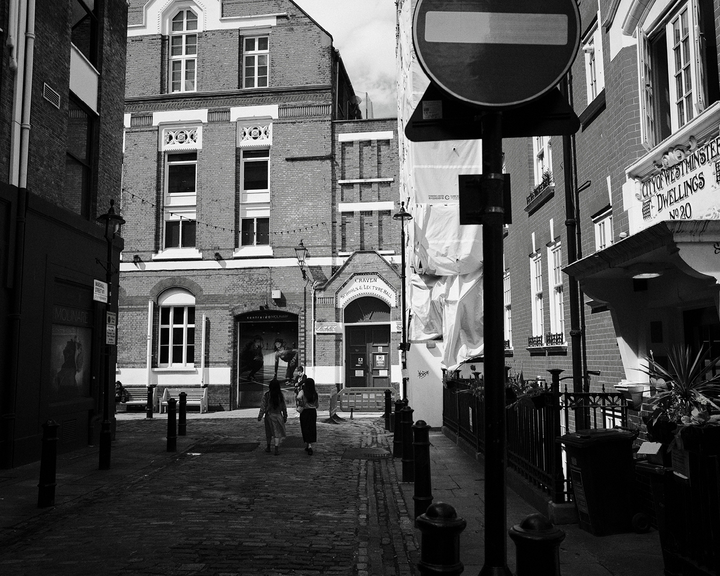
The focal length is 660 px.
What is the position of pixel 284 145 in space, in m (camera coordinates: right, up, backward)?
(-3.11, 5.85, -27.14)

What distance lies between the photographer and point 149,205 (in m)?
27.3

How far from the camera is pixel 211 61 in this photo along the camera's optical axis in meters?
27.8

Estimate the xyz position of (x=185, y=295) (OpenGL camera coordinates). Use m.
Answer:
(-7.15, -0.32, -27.02)

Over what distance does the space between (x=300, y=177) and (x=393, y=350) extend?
7.96 metres

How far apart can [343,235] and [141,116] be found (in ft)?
33.2

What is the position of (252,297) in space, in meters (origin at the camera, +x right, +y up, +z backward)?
(-4.31, -0.37, -26.45)

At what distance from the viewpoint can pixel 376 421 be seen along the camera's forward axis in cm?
2078

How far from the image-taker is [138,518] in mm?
7668

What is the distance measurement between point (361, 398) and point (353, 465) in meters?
11.1

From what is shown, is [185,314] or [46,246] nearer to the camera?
[46,246]

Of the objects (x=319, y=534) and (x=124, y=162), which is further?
(x=124, y=162)

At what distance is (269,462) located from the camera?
12.2m

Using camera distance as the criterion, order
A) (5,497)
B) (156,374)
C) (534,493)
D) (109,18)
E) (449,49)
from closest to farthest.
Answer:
(449,49) → (534,493) → (5,497) → (109,18) → (156,374)

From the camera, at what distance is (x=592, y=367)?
9.61 m

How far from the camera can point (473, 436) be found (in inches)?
464

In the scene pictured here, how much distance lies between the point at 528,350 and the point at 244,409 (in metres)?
15.8

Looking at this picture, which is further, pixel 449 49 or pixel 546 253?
pixel 546 253

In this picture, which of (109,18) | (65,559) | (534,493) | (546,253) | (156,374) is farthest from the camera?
(156,374)

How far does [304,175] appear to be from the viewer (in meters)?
26.9

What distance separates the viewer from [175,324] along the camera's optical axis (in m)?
27.1

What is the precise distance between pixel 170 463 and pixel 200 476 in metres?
1.65

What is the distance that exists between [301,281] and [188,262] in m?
4.76
